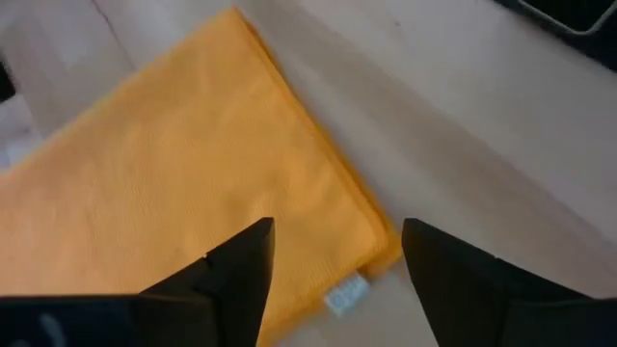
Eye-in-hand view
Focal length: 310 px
Question: Say the depth of the small white tag at pixel [344, 295]. In cm, please. Leave out the unit.
Answer: 15.0

Question: Say the depth of the surface at [353, 202]. In cm, please. Leave out the unit.
Answer: 15.9

Question: Say the depth of the surface at [449, 125]. In cm, please. Leave out the unit.
Answer: 15.8

Question: Say the depth of the surface at [313, 256]. In cm, please. Leave out the unit.
Answer: 15.8

Question: Say the depth of the surface at [93, 177]. In cm, please. Leave out the unit.
Answer: 21.1

Question: Say the depth of the surface at [150, 203]. In cm, please. Leave out the unit.
Answer: 19.3

Question: Using depth, how far is the surface at [150, 203] from the small white tag at pixel [344, 295] (cm)? Leave out the unit.
Answer: 13.0

